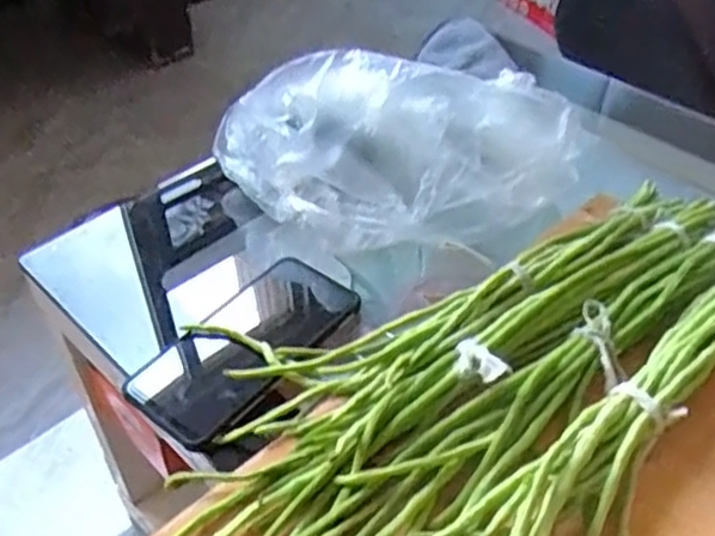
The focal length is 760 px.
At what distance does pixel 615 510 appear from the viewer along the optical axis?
0.42m

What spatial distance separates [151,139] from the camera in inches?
63.94

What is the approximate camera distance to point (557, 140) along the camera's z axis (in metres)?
0.59

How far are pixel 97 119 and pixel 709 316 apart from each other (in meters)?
1.38

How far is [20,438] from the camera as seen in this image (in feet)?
3.36

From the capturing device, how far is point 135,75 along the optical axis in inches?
65.69

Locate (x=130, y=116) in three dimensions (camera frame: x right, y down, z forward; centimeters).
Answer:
(-47.9, -32.0, 160.7)

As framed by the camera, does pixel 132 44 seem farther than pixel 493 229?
Yes

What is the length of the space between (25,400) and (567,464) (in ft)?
2.88

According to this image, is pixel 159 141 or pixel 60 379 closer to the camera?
pixel 60 379

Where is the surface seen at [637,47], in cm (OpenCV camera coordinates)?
(49.1, -38.6, 132.9)

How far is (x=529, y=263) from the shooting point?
0.55 m

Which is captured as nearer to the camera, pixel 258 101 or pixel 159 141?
pixel 258 101

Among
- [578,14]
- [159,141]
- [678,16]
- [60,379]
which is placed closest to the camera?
[60,379]

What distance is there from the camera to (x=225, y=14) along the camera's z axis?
1804 millimetres

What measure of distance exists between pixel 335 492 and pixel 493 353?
0.433 feet

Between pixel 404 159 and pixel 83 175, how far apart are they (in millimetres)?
1095

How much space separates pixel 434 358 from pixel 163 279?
0.29 m

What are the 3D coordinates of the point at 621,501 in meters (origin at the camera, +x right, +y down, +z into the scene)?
(0.149, 0.132, 0.430)

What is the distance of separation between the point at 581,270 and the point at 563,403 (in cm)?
11.4

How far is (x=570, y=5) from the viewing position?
4.534 ft

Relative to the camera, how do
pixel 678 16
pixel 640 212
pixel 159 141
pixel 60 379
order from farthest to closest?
pixel 159 141 → pixel 678 16 → pixel 60 379 → pixel 640 212

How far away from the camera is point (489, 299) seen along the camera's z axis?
1.700ft
